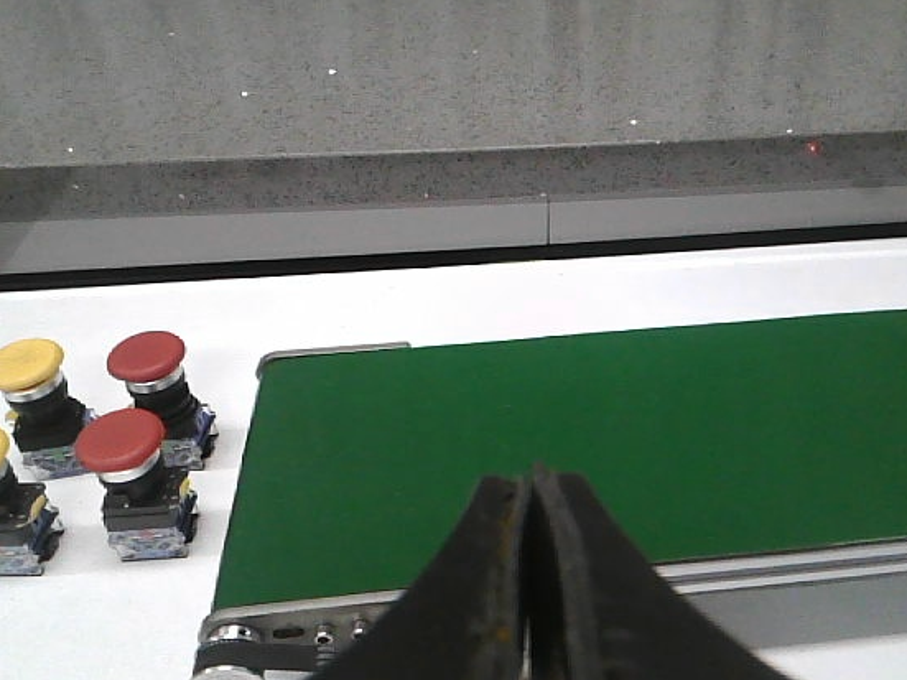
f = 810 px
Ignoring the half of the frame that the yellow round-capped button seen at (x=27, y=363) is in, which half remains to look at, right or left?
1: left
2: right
2
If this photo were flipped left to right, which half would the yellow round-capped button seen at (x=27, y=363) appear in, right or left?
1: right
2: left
1
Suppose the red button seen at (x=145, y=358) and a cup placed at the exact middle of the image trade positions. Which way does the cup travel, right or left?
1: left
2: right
1
